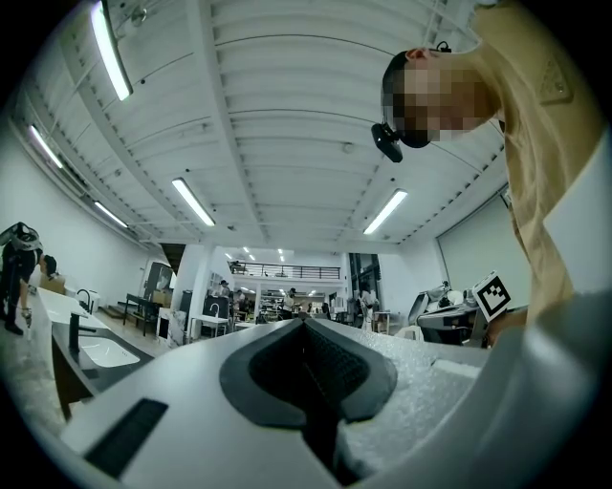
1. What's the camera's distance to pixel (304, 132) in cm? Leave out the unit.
135
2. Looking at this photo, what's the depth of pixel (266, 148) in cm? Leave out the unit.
153
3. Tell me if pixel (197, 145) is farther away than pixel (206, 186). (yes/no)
No
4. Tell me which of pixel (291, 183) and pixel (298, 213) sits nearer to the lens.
pixel (291, 183)
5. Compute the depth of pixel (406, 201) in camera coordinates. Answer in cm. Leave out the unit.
223
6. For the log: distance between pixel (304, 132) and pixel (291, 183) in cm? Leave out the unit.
81
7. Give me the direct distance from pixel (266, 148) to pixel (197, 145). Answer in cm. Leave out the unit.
92
